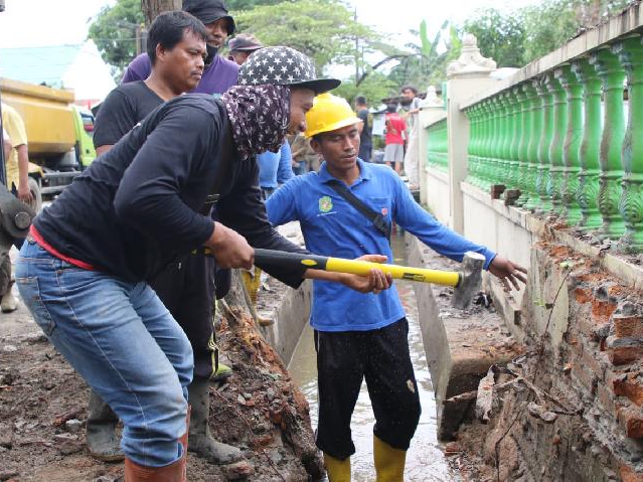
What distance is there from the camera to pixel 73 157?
20188 millimetres

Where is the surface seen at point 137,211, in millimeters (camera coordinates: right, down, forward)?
(-553, -88, 2538)

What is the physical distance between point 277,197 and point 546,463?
5.92 ft

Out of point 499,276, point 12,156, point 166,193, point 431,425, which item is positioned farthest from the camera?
point 12,156

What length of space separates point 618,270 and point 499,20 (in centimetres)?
2998

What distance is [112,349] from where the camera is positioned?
271 cm

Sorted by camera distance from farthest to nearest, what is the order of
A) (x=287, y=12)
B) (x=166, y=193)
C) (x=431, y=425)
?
1. (x=287, y=12)
2. (x=431, y=425)
3. (x=166, y=193)

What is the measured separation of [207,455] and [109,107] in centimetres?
166

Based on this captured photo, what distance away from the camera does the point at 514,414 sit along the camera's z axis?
4428 mm

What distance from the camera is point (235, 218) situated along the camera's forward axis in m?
3.47

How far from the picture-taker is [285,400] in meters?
4.68

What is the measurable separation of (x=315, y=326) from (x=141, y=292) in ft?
4.56

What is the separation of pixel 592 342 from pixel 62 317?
212cm

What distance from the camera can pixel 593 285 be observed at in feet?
12.0

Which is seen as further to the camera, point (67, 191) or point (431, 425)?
point (431, 425)

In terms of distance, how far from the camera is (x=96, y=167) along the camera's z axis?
2.83 metres

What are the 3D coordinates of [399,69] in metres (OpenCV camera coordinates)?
(4.16, -9.07, 44.73)

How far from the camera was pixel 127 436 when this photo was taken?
2.81 metres

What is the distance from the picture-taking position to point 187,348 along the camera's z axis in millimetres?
3161

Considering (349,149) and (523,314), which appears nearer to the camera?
(349,149)

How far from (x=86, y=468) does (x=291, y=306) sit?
4.87 metres

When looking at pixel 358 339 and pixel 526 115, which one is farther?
pixel 526 115

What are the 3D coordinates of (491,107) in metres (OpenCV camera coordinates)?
(1.55, -1.22, 7.69)
